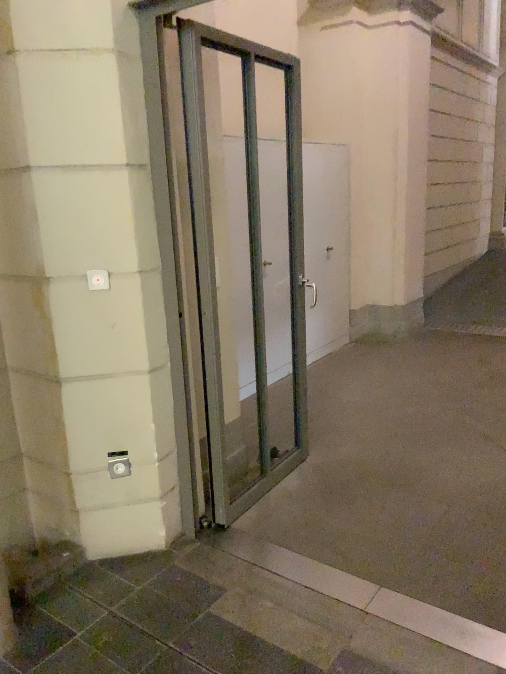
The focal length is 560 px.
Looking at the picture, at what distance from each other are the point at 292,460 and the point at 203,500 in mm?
769

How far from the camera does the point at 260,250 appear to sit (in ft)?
10.6

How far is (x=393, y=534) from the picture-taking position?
248 cm

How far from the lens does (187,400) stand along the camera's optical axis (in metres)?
2.45

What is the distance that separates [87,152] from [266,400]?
1.45 metres

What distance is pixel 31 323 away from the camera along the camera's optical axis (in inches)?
89.7

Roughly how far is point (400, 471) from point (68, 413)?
5.80 feet

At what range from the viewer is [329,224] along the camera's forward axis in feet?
16.2

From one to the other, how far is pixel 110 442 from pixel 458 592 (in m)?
1.47

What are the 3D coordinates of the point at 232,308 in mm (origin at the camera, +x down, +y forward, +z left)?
(-137, 2854, 112)

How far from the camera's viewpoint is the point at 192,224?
224 cm

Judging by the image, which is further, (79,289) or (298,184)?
(298,184)

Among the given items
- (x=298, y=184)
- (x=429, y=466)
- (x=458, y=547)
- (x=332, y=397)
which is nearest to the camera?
(x=458, y=547)

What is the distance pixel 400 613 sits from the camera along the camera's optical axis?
6.64 ft

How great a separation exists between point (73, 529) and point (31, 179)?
1432mm

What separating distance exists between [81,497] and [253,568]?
2.52 ft

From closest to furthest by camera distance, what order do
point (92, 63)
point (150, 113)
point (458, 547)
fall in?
point (92, 63) → point (150, 113) → point (458, 547)

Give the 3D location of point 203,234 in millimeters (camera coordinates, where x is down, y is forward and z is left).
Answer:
(-408, 2279, 207)

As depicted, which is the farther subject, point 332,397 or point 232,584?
point 332,397

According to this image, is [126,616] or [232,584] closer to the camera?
[126,616]

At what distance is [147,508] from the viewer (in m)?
2.41

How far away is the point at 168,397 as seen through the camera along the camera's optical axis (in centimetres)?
238

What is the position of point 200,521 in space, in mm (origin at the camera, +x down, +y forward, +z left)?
(844, 2547, 243)
